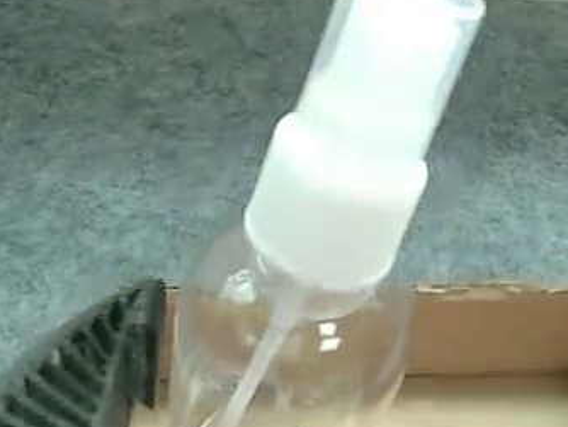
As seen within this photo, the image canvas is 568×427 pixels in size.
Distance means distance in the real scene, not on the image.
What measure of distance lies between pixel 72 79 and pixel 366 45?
203mm

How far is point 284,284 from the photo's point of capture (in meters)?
0.109

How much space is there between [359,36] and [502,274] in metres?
0.173

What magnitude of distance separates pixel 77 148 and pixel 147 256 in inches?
1.95

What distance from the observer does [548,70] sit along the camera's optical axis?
0.320 m

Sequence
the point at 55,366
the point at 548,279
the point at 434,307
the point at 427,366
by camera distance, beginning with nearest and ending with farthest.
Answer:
the point at 55,366, the point at 434,307, the point at 427,366, the point at 548,279

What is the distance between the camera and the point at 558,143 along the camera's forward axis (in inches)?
11.62

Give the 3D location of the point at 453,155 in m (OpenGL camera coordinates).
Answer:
(0.061, 0.021, -0.283)

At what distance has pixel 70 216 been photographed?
0.241 m

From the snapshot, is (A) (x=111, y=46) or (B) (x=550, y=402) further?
(A) (x=111, y=46)

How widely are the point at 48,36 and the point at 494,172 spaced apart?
175 millimetres

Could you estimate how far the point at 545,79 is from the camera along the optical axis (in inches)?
12.46

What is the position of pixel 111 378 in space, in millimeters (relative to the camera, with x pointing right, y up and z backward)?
(-22, -21, -101)

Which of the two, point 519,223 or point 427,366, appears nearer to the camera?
point 427,366

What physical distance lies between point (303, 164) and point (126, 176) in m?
0.160

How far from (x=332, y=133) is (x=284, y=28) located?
22.1cm

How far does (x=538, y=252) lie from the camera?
0.262m

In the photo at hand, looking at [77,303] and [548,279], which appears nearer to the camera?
[77,303]

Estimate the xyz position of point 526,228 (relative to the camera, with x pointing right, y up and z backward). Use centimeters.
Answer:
(8.2, -0.5, -26.8)

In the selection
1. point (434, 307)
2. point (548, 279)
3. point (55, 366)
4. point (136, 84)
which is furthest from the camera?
point (136, 84)

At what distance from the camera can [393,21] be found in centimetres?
9.5

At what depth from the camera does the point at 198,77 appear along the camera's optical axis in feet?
0.943

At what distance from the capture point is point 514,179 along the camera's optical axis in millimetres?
280
